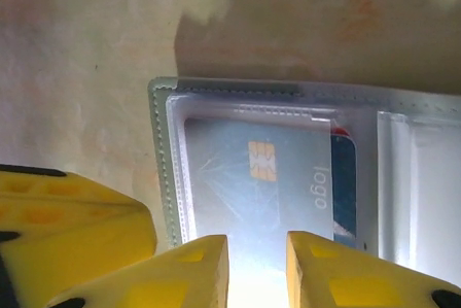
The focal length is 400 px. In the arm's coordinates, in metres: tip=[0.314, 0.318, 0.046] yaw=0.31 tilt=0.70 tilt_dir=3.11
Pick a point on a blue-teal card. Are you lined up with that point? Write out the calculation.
Blue-teal card: pixel (247, 183)
Where the gripper would land, going straight down: (299, 219)
Offset right in the picture ≈ -0.017 m
Offset up in the picture ≈ 0.006 m
Picture right, in the arm's axes = (cos(yaw), sin(yaw)) = (cos(0.31), sin(0.31)) = (0.952, 0.305)
Picture up, in the arm's axes = (-sin(yaw), cos(yaw)) = (-0.305, 0.952)
Move = offset right × picture right + offset up × picture up = -0.017 × (0.952, 0.305) + 0.006 × (-0.305, 0.952) = (-0.018, 0.001) m
Goal = tip + move = (0.314, 0.318) + (-0.018, 0.001) = (0.296, 0.319) m
Distance to move = √((-0.018)² + 0.001²) = 0.018 m
Lined up (within 0.02 m)? 0.018 < 0.02, so yes
